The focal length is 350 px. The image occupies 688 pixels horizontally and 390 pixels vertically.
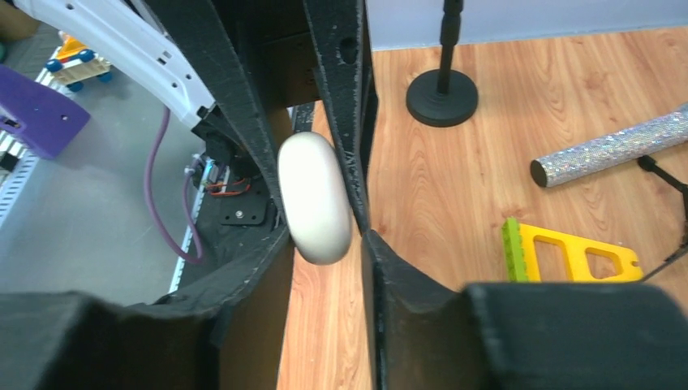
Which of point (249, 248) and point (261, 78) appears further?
point (249, 248)

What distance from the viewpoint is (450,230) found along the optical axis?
1.463 feet

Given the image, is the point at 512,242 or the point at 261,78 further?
the point at 512,242

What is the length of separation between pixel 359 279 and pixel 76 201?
48.6 centimetres

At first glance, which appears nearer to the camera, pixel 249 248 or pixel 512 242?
pixel 512 242

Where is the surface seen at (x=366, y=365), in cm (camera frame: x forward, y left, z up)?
(38.8, -2.9, -19.2)

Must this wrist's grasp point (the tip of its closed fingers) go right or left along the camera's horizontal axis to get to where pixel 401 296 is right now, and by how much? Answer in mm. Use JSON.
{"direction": "right", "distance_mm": 19}

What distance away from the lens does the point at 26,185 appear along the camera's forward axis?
23.62 inches

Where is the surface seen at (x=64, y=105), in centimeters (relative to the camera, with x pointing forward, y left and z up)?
(61.0, 48.9, 15.5)

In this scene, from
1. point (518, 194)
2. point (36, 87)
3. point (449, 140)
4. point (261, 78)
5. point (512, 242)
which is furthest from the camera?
point (36, 87)

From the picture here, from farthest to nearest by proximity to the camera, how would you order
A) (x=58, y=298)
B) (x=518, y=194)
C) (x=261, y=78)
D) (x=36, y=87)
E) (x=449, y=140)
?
1. (x=36, y=87)
2. (x=449, y=140)
3. (x=518, y=194)
4. (x=261, y=78)
5. (x=58, y=298)

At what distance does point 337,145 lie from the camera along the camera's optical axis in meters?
0.14

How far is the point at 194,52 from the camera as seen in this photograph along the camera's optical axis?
121mm

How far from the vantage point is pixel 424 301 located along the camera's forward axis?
0.07 m

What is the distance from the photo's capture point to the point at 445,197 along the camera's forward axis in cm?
46.9

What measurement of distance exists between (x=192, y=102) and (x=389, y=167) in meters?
0.27

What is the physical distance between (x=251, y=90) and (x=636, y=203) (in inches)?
19.58

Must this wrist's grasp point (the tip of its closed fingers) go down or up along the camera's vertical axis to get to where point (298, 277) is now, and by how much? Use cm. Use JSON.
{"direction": "down", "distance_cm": 8.8}

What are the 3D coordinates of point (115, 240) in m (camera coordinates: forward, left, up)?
(0.517, 0.337, -0.072)

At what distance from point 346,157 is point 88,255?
540 millimetres

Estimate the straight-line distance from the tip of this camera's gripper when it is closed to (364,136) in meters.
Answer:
0.06

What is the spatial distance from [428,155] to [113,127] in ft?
1.85

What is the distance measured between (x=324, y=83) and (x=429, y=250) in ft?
1.15

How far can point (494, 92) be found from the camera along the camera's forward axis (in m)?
0.54

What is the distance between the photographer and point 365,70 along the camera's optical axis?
0.16 metres

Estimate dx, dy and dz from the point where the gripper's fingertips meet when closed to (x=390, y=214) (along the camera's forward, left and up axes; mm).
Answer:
(320, -73, -11)

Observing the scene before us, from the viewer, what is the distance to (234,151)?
17.20 inches
